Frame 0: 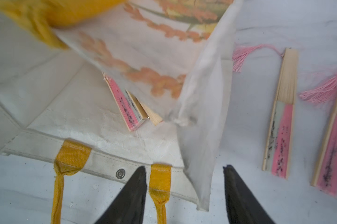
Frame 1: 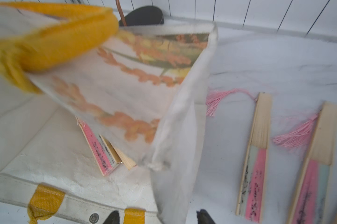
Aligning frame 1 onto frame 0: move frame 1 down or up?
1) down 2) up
2
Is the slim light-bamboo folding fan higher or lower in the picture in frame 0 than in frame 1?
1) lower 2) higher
2
